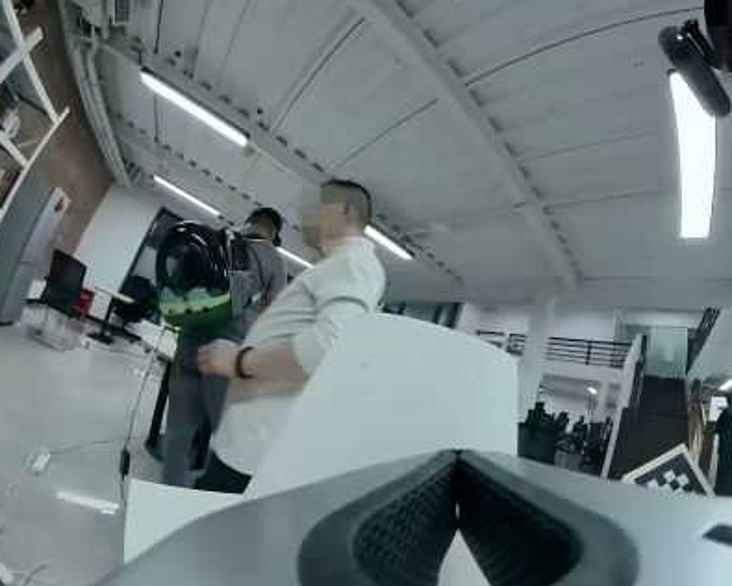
Less than 0.1 m from the camera: is that where the spot at <395, 403> is? Reply YES or NO.
Answer: NO
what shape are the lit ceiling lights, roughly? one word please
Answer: rectangular
Depth to the spot at pixel <432, 182>, please. Measure in m. Digits only.
Answer: 2.63
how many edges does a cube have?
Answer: a cube has 12 edges.
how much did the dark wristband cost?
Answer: can't tell from a photo
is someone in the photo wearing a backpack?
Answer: yes, one of the people has a shiny backpack on.
